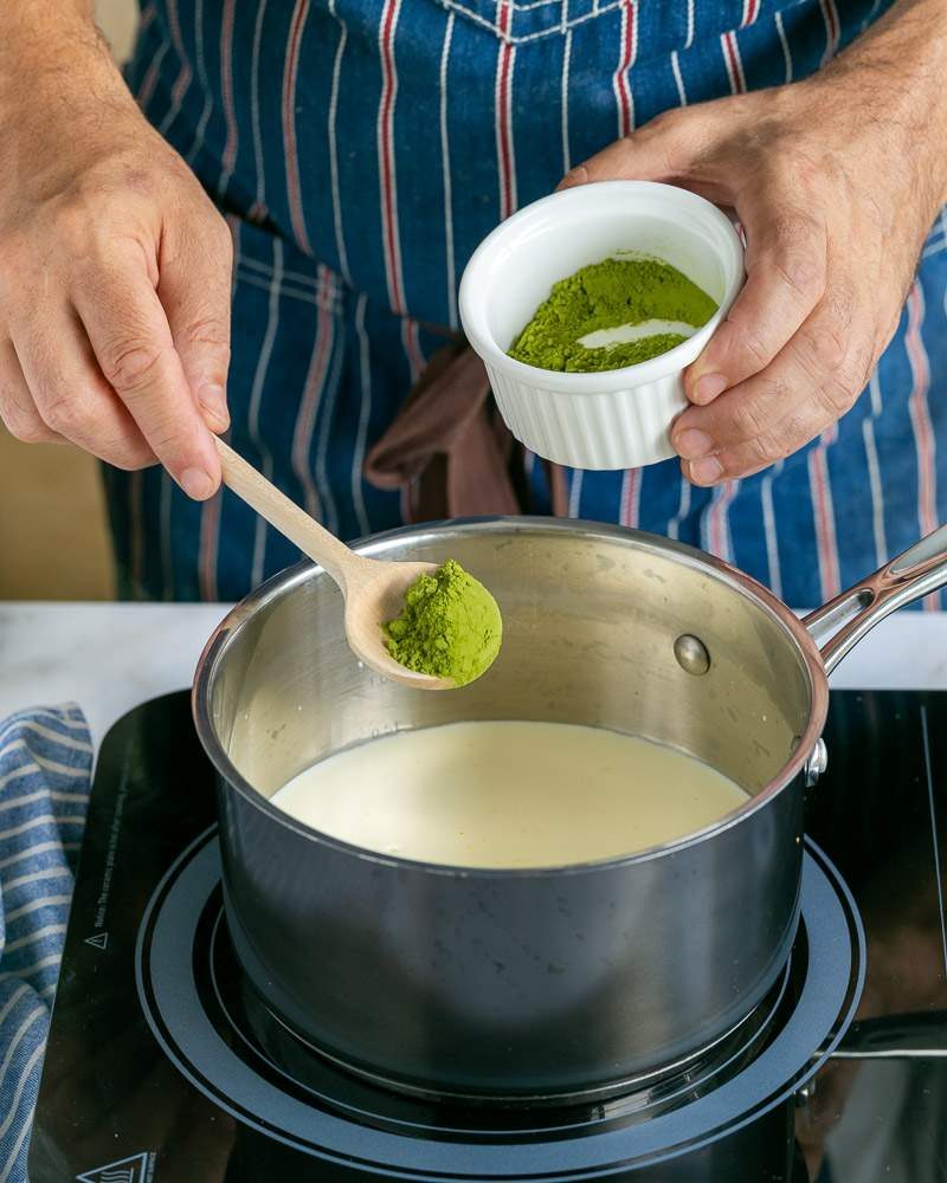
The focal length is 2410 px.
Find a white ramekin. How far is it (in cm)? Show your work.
Pixel: (553, 257)
Opposite edges: (546, 458), (641, 181)
Size in the image = √((641 - 546)² + (458 - 181)²) = 293 px
Actual size ≈ 8.8 cm
Distance from the camera = focal length × actual size / size in the image = 2410 × 8.8 / 293 = 72.4 cm
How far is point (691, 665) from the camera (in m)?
0.768
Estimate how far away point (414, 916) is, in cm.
62.0
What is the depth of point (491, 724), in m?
0.813
